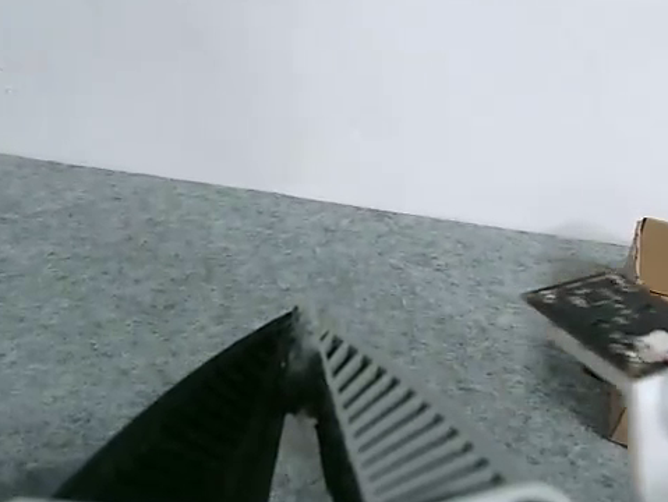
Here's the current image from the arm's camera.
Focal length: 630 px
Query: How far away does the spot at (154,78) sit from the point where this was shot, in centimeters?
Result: 46.4 cm
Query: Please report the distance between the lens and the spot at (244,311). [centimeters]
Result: 36.6 cm
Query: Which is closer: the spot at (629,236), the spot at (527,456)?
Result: the spot at (527,456)
